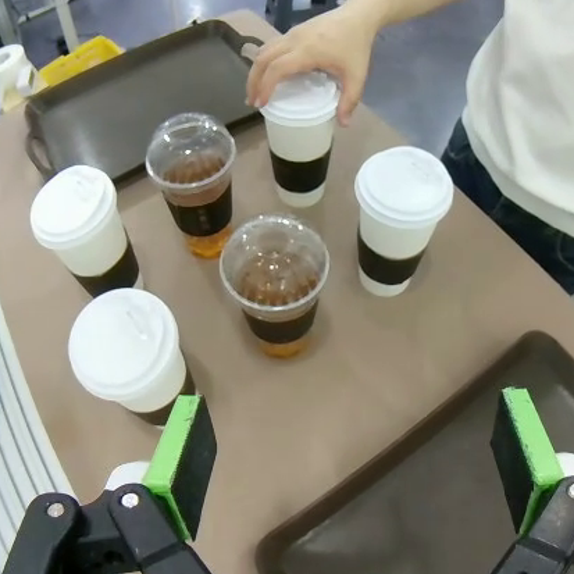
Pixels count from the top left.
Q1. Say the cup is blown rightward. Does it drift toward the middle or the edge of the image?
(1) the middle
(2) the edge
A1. 2

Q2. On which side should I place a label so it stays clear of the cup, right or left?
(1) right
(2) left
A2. 2

